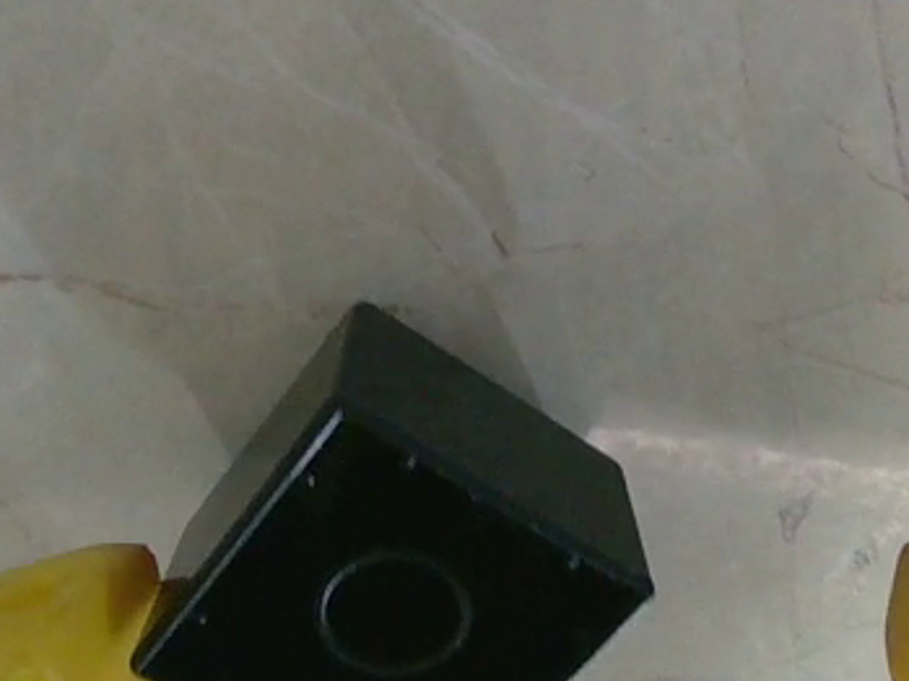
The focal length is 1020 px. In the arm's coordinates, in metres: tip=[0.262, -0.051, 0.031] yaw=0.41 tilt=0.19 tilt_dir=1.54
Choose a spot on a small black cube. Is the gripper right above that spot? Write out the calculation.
Small black cube: at (414, 554)
Going straight down, the gripper lands at: (526, 600)
Error right in the image: about -0.009 m
Error up in the image: about 0.012 m
Image right, in the arm's axes = (cos(yaw), sin(yaw)) = (cos(0.41), sin(0.41)) = (0.917, 0.399)
Image up, in the arm's axes = (-sin(yaw), cos(yaw)) = (-0.399, 0.917)
Move = error right * image right + error up * image up = -0.009 * (0.917, 0.399) + 0.012 * (-0.399, 0.917) = (-0.013, 0.007) m
Goal = tip + move = (0.262, -0.051) + (-0.013, 0.007) = (0.249, -0.044) m
Length of the move = sqrt((-0.013)^2 + 0.007^2) = 0.015 m
Lined up (within 0.02 m)? 0.015 < 0.02, so yes
